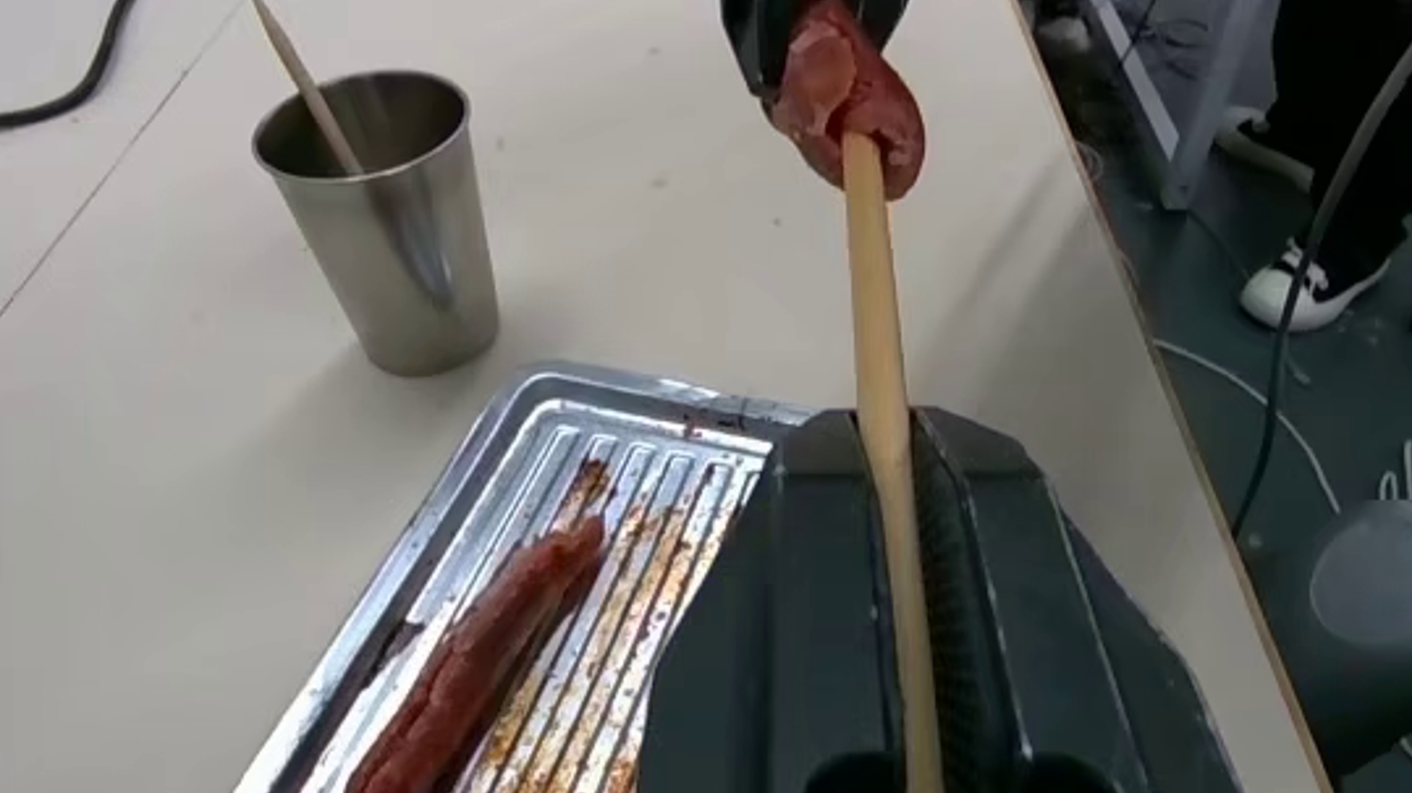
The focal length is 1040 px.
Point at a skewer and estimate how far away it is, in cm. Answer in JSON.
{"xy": [868, 307], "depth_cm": 10.8}
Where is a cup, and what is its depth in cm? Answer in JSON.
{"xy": [394, 218], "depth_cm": 30.7}
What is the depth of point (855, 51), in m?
0.141
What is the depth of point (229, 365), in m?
0.360
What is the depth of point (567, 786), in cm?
24.7
